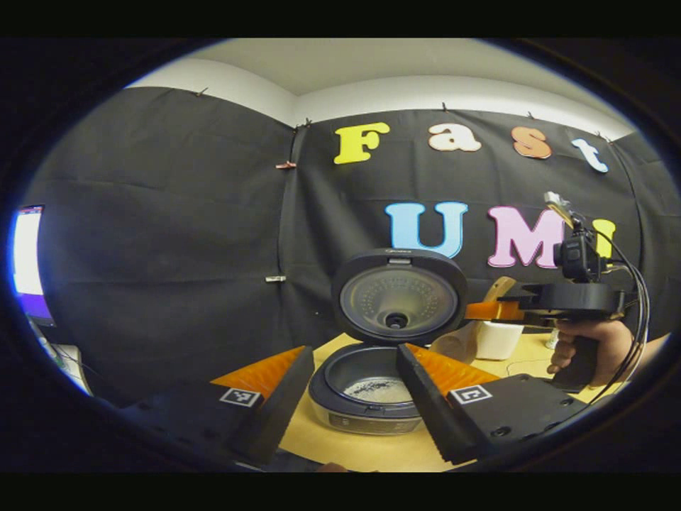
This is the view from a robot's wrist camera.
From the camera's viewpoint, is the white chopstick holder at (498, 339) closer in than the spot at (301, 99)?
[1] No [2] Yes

2

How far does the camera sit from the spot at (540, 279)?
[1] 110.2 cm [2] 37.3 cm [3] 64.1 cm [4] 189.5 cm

3

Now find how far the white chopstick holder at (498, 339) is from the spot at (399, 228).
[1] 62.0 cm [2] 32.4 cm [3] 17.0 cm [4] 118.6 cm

1

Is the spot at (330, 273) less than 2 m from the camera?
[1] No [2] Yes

2

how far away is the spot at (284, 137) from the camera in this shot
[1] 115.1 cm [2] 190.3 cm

1

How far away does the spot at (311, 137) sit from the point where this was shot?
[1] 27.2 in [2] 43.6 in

2

